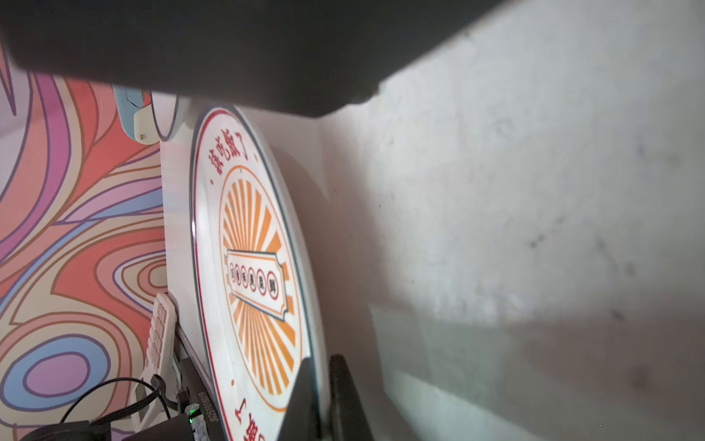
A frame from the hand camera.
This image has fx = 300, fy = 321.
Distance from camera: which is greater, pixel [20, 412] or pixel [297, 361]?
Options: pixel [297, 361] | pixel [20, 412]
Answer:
pixel [20, 412]
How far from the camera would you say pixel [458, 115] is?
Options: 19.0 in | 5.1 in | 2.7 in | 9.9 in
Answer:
2.7 in
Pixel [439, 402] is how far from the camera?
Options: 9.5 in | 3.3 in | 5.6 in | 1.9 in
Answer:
3.3 in
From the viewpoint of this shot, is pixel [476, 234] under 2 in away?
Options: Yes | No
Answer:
No
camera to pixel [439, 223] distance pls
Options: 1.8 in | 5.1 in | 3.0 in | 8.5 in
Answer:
3.0 in
